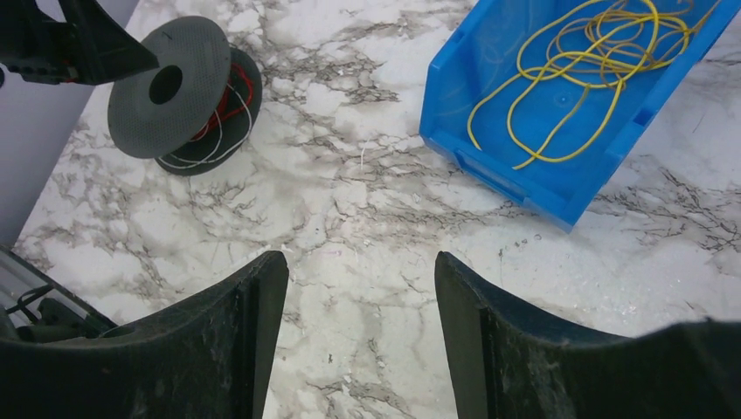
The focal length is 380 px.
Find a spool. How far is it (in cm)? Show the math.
Pixel: (181, 120)
Opposite edges: (149, 158), (226, 40)
Apparent size = sqrt((226 - 149)^2 + (158 - 40)^2) = 141 px
Actual size ≈ 16.8 cm
Depth = focal length * actual size / apparent size = 380 * 16.8 / 141 = 45.3 cm
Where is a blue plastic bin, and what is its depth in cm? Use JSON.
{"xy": [502, 17], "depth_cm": 31.5}
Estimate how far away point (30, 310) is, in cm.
53.2
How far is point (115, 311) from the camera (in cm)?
49.4
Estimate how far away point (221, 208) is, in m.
0.475
